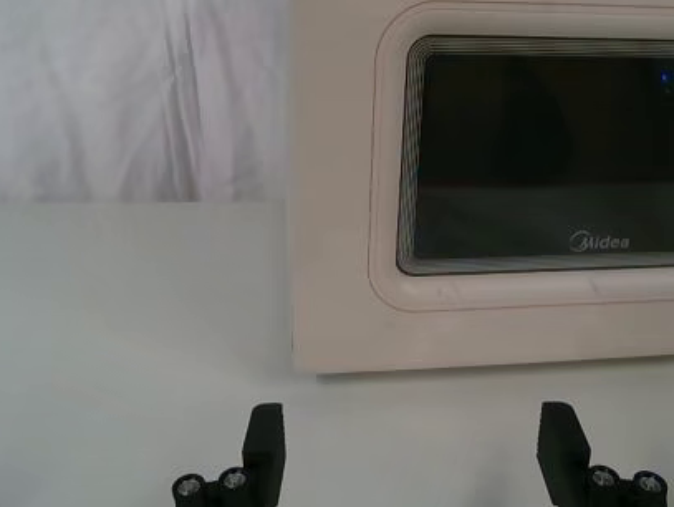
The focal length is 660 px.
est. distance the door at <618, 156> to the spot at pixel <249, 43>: 0.417 m
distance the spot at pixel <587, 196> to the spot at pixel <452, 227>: 0.074 m
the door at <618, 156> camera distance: 0.333 m
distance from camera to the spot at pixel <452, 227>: 0.342 m
